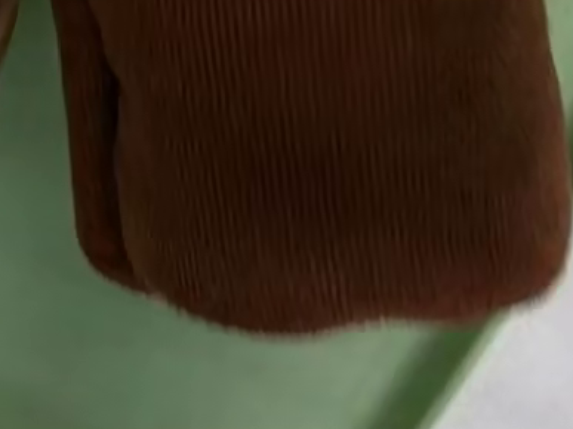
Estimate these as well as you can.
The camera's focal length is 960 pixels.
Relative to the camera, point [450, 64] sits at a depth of 13.1 cm.
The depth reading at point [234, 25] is 12.9 cm.
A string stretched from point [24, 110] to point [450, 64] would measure 9.7 cm.
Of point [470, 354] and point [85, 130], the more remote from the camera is point [470, 354].
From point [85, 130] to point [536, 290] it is 7.3 cm.
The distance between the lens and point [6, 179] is 19.6 cm.
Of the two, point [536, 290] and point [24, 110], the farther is point [24, 110].
